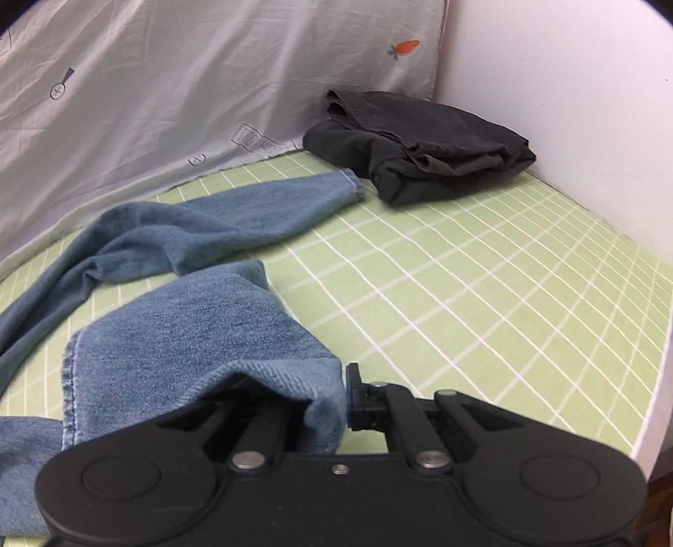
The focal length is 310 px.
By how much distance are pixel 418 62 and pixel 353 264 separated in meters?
0.471

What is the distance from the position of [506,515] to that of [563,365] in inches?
9.73

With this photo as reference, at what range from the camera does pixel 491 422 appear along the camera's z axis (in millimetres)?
72

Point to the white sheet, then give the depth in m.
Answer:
[257, 141], 0.481 m

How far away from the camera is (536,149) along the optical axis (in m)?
0.455

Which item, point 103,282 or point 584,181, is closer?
point 103,282

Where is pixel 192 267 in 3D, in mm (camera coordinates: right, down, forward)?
(-146, -25, 280)

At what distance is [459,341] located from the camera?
242 millimetres

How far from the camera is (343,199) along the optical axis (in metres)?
0.364

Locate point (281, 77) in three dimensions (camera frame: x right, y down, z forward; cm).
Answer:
(-9.8, -34.1, 40.7)

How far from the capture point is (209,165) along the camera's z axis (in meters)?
0.454

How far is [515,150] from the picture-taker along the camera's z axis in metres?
0.417

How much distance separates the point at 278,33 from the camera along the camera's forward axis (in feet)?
1.150

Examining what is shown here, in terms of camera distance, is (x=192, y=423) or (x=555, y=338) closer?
(x=192, y=423)

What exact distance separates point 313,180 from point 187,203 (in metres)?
0.168

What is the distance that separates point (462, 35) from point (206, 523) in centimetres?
73.3

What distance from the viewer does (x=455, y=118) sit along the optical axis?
0.444 m

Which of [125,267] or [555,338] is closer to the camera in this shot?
[555,338]
